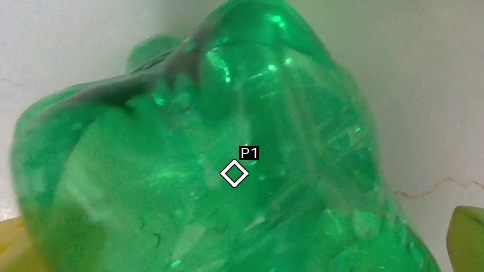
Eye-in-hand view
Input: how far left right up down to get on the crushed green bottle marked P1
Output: Left 0.7 centimeters, then up 3.0 centimeters
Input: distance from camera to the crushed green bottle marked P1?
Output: 6.4 centimeters
